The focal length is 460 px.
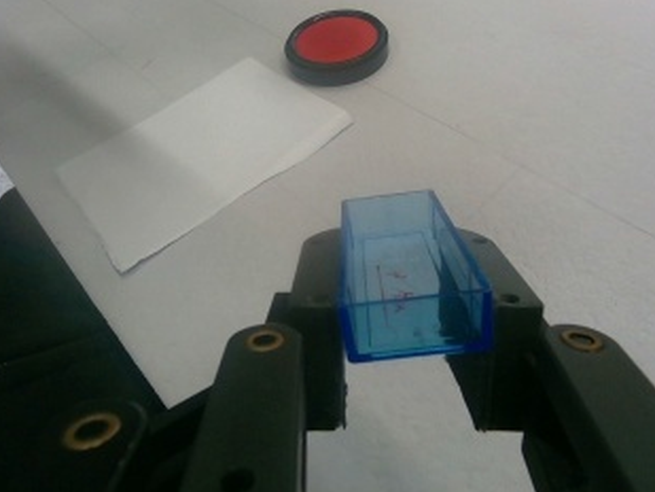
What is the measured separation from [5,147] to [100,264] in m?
0.139

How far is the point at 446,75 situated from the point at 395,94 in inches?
1.39

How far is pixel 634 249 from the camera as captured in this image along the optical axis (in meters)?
0.195

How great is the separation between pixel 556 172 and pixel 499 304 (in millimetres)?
183

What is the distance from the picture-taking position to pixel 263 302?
21.4 cm

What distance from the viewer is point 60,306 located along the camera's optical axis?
0.234 meters

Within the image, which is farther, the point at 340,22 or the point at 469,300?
the point at 340,22

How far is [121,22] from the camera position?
38.4 centimetres

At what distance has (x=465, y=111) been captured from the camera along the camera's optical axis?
262 mm

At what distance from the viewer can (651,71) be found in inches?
10.08

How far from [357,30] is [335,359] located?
27.9cm

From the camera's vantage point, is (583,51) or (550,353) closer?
(550,353)

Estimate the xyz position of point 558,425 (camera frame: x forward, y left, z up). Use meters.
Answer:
(0.063, -0.032, -0.025)

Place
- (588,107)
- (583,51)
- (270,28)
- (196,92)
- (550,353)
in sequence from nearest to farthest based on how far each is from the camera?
(550,353) < (588,107) < (583,51) < (196,92) < (270,28)

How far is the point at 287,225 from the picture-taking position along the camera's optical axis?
23.6 cm

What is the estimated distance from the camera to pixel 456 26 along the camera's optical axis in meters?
0.310

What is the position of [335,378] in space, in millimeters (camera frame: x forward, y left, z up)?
(79, -2, -23)

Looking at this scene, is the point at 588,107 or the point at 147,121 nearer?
the point at 588,107

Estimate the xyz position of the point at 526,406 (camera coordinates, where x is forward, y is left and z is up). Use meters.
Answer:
(0.075, -0.033, -0.027)

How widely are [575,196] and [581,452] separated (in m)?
0.192

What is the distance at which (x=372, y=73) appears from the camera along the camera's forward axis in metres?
0.293

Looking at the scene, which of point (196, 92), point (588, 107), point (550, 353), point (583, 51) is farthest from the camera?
point (196, 92)

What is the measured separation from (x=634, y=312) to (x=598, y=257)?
0.091 ft
